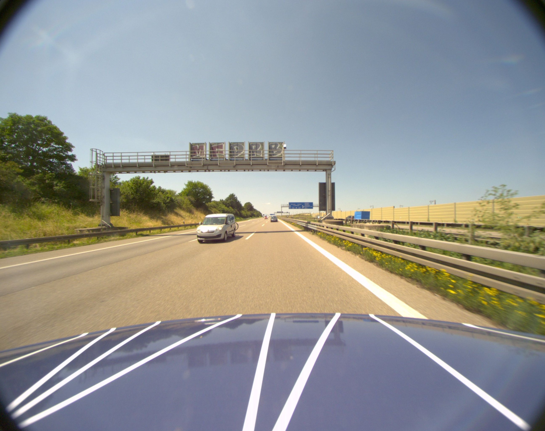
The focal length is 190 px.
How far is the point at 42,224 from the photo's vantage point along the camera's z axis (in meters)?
14.9

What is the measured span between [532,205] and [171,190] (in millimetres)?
55079

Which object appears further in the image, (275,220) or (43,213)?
(275,220)

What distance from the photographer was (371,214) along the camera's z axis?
34694 millimetres

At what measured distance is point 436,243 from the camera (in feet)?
18.1

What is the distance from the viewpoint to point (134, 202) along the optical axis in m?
29.1

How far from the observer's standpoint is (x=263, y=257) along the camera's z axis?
25.4 ft

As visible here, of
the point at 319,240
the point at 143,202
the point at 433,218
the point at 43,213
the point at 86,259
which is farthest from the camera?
the point at 433,218

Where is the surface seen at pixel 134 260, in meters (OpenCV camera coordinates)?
(-5.79, 1.78, 7.98)

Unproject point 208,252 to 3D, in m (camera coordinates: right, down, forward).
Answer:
(-3.08, 1.66, 9.09)

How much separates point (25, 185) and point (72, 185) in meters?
4.90

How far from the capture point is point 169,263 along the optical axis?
7.27 meters

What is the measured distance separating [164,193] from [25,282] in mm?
40083

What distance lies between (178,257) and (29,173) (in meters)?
22.2

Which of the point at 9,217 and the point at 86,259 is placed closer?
the point at 86,259

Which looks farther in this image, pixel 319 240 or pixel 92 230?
pixel 92 230

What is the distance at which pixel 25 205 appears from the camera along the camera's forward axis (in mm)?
15922

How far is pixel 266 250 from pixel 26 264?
32.6ft

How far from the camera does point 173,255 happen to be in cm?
866

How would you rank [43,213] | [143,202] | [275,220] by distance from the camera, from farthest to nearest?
[275,220], [143,202], [43,213]

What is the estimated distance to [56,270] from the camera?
6750mm

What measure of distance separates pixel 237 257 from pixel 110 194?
59.7ft

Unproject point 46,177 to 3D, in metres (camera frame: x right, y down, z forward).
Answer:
(-22.23, -3.89, 18.74)
